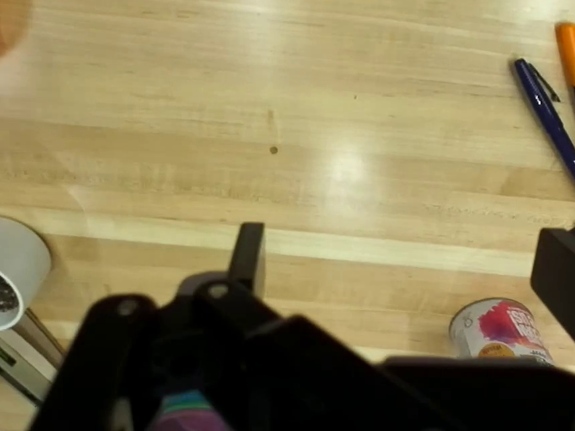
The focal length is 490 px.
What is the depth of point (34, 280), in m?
0.40
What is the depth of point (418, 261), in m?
0.41
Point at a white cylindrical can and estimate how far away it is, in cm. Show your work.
Location: (495, 329)
Edge pixels: (448, 325), (538, 331)
Size in the image = √((538 − 448)² + (331 − 325)²) = 90 px
Real size ≈ 7.4 cm
Depth = focal length × real size ÷ size in the image = 490 × 7.4 ÷ 90 = 40.3 cm
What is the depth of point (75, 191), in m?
0.39
